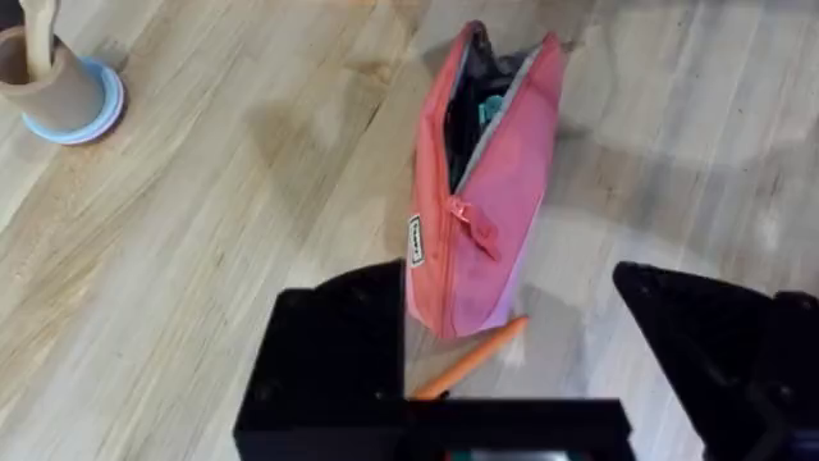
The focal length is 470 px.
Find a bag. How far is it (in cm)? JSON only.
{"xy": [488, 126], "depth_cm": 32.4}
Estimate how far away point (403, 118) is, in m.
0.406
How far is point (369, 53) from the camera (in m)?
0.422
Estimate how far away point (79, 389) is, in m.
0.351
